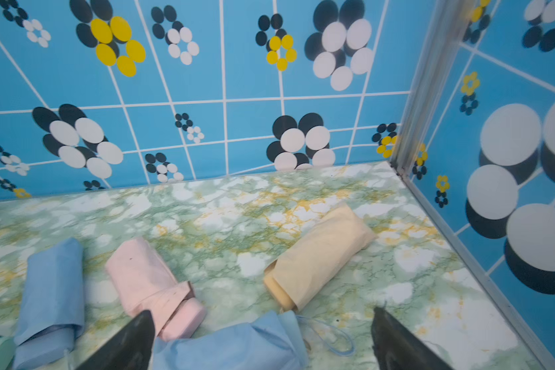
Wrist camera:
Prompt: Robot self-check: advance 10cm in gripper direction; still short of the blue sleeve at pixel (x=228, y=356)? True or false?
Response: false

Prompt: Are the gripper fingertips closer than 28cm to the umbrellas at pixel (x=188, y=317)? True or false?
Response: true

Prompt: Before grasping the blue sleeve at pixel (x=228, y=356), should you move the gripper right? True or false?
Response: false

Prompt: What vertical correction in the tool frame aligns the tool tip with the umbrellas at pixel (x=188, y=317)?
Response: down 16.6cm

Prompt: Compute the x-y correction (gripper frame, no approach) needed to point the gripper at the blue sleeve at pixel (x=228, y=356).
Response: left 3.0cm, then down 15.0cm

